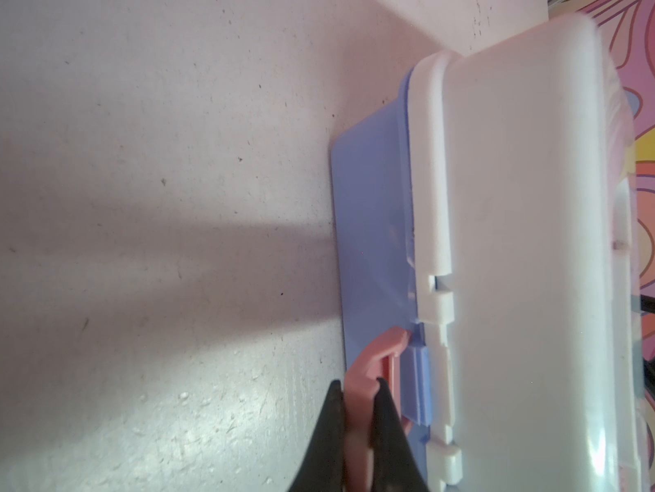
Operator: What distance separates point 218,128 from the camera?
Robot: 13.9 centimeters
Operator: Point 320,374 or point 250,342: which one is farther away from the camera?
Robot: point 320,374
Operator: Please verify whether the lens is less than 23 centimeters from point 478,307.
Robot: yes
